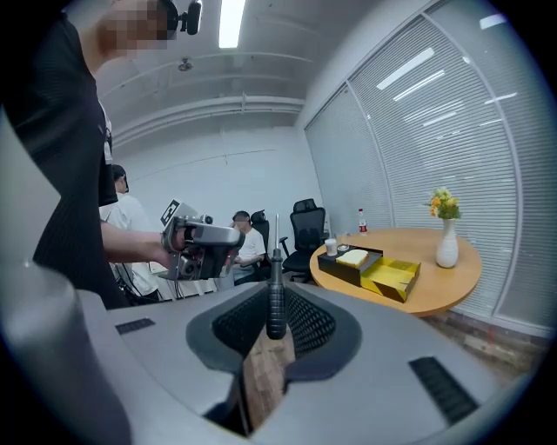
Of the two, pixel 365,204 and the yellow box at 389,276, the farther is pixel 365,204.
Measured in 3D, the distance from the yellow box at 389,276 to pixel 227,109 is 2.43 m.
The range from the camera to pixel 308,171 is 2.17 m.
From the viewpoint of this photo, pixel 227,109 is 1.51 m away.
The depth at pixel 326,237 is 1.36 m.
Between pixel 190,184 and the screwdriver at 276,298, the one closer to the camera is the screwdriver at 276,298.
